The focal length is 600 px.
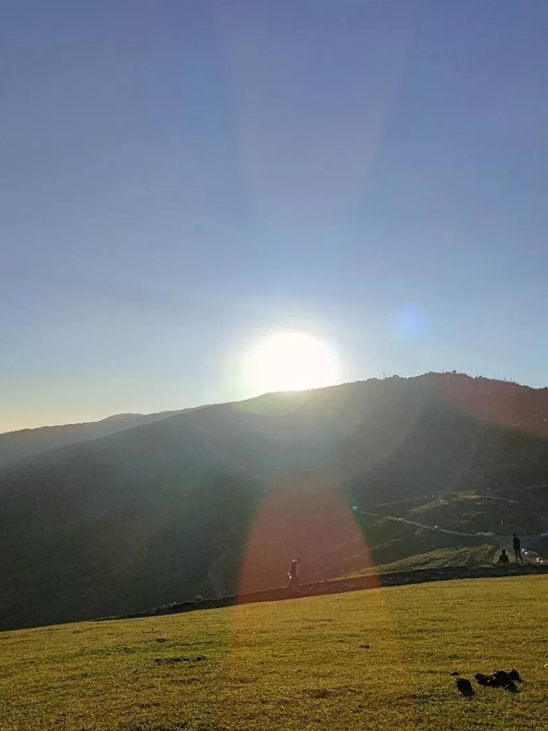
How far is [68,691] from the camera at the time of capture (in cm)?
1345

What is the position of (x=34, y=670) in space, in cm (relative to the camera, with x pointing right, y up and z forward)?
(-668, -854, 1636)

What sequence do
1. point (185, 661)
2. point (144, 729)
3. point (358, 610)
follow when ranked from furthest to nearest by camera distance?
point (358, 610) → point (185, 661) → point (144, 729)

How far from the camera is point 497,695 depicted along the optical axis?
11.4 metres

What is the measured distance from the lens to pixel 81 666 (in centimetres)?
1624

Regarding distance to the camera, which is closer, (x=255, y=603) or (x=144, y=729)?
(x=144, y=729)

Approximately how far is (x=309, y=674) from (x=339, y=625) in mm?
6973

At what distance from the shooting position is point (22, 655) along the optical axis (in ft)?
62.6

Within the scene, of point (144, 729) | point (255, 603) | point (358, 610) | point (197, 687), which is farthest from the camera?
point (255, 603)

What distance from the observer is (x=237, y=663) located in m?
15.1

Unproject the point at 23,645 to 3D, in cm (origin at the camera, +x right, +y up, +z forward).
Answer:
(-940, -1057, 2205)

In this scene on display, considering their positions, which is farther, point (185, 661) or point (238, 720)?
point (185, 661)

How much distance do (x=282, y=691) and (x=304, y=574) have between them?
64197 millimetres

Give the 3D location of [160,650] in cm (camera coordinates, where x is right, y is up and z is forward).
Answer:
(-341, -863, 1772)

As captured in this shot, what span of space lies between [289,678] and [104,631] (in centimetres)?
1343

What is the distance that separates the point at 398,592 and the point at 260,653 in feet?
49.1

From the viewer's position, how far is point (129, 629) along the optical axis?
24.0 meters

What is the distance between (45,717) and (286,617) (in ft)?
43.5

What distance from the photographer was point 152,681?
13725 mm

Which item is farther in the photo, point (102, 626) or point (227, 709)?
point (102, 626)

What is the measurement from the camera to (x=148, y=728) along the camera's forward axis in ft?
34.4

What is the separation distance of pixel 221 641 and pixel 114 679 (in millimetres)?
4873

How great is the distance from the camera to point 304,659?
1520cm
